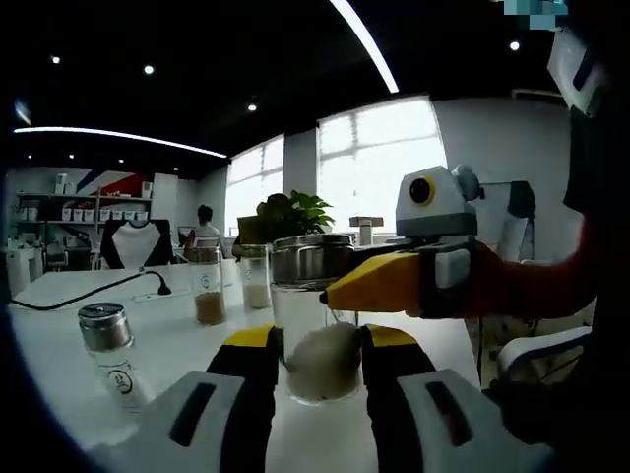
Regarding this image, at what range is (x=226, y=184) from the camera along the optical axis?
160.21 inches

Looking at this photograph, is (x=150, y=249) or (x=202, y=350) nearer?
(x=202, y=350)

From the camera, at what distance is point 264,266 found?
0.378 m

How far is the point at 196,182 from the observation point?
4691 mm

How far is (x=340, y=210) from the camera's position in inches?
105.93

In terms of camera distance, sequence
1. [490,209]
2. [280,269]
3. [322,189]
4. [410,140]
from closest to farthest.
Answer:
1. [280,269]
2. [490,209]
3. [410,140]
4. [322,189]

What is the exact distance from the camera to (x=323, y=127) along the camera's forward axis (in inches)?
112.35

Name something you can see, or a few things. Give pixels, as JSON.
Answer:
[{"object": "white bench", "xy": [59, 325]}]

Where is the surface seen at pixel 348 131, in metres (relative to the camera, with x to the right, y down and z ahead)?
(0.382, -1.457, 2.622)

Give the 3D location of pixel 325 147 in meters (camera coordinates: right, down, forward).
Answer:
(0.054, -1.289, 2.830)

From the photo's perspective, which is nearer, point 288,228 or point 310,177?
point 288,228

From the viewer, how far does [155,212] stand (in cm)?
362.7

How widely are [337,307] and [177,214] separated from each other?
5.446 metres

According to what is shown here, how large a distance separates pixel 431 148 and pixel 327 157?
4.741 feet

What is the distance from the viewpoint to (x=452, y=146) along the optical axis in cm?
183.9

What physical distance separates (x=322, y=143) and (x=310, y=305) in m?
3.107

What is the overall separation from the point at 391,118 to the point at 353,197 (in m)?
1.195

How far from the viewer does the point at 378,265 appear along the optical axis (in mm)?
83
